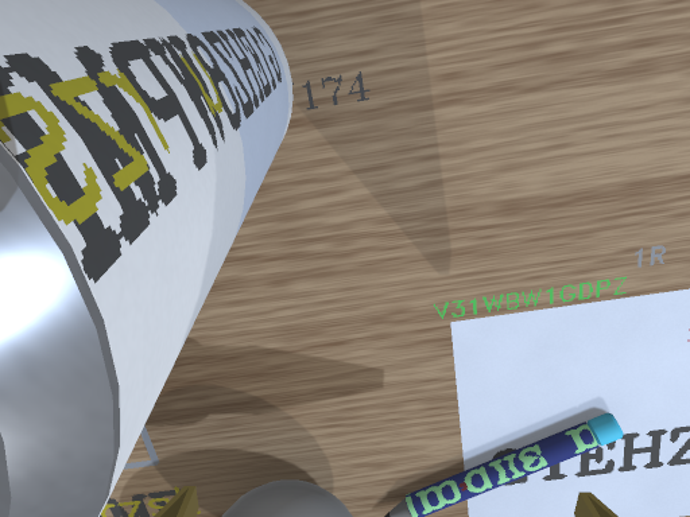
claw tip to the can distance ... 127 millimetres
fingers to the pen forward along the gripper's pointing direction ... 47 millimetres
TCP vertical move in camera frame for pixel (666, 255) ... Up
distance from camera to pixel (666, 255) ... 171 millimetres
fingertips to pixel (526, 123) along approach axis ... 53 millimetres
